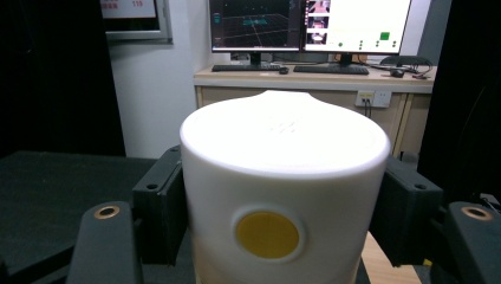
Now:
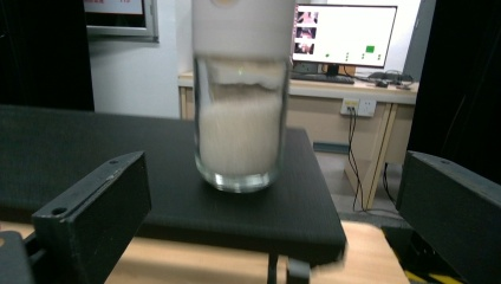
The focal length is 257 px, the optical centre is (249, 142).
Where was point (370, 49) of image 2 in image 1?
[385, 35]
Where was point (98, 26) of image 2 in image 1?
[115, 31]
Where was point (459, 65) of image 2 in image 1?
[478, 56]
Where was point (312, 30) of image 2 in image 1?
[324, 19]
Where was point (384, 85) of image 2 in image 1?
[400, 75]
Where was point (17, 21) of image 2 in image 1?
[41, 36]
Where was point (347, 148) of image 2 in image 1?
hidden
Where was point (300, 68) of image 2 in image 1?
[312, 57]
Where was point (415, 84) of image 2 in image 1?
[432, 71]
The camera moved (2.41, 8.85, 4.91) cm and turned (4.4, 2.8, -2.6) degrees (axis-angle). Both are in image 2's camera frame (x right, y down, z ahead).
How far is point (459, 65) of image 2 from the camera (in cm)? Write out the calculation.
In image 1: (478, 56)
Lens distortion: small
Corrected for the turn = (478, 56) rotated by (-4.4, -2.8, 2.6) degrees = (455, 90)
Parallax in y = 90 − 65 = 25 px
Pixels from centre = 90 − 142 = -52 px
Depth = (focal length × move down − pixels from centre × move ahead) ÷ parallax = (257 × 8.85 − (-52) × 4.91) ÷ 25 = (2274.45 − (-255.32)) ÷ 25 = 2529.77 ÷ 25 = 101.2 cm
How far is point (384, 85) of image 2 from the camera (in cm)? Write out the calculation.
In image 1: (400, 75)
Lens distortion: small
Corrected for the turn = (400, 75) rotated by (-4.4, -2.8, 2.6) degrees = (384, 103)
Parallax in y = 103 − 85 = 18 px
Pixels from centre = 103 − 142 = -39 px
Depth = (focal length × move down − pixels from centre × move ahead) ÷ parallax = (257 × 8.85 − (-39) × 4.91) ÷ 18 = (2274.45 − (-191.49)) ÷ 18 = 2465.94 ÷ 18 = 137.0 cm
